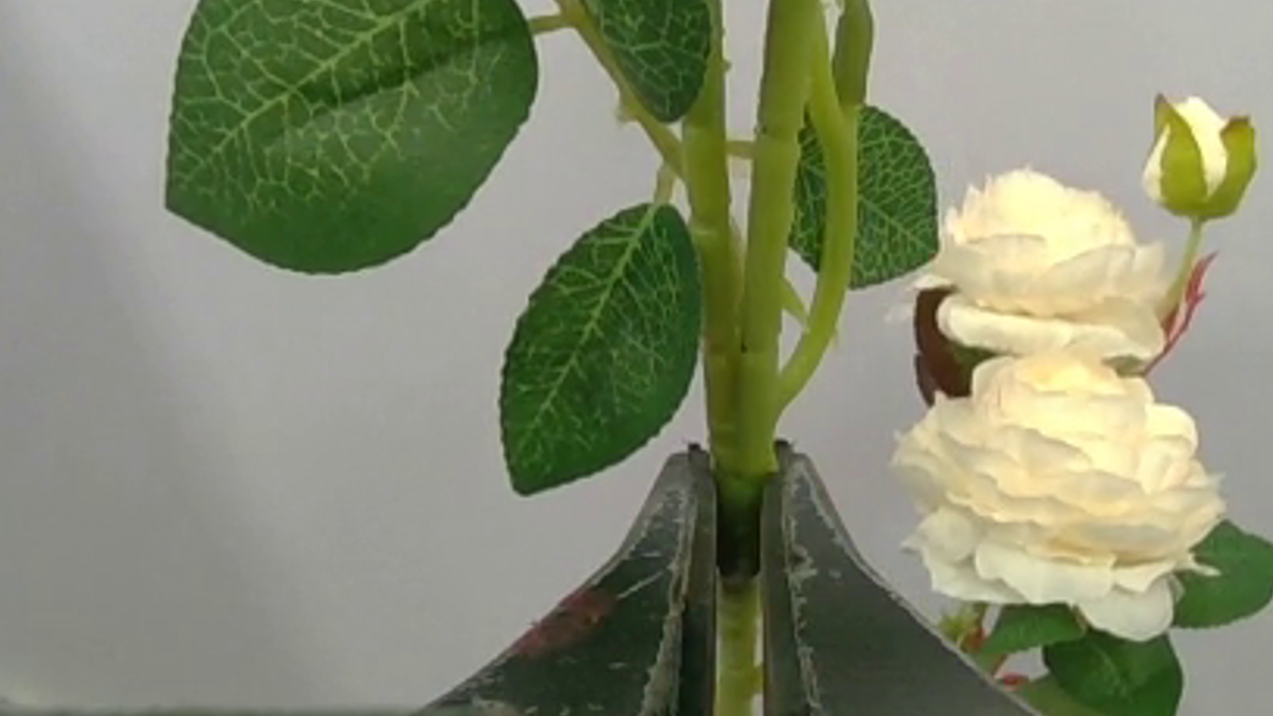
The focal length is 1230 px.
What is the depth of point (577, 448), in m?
0.12
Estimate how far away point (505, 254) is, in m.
0.55
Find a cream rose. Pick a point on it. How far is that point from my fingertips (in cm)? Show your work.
Where the fingertips would meet: at (748, 480), depth ~ 14.9 cm
Cream rose: at (1061, 483), depth ~ 26.5 cm
Ahead = object depth - fingertip depth = 26.5 - 14.9 = 11.6 cm
Right of the fingertips ~ 6.5 cm
Down from the fingertips ~ 1.6 cm
Distance = sqrt(ahead**2 + right**2 + down**2) = sqrt(11.6**2 + 6.5**2 + 1.6**2) = 13.4 cm
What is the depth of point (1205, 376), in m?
0.48
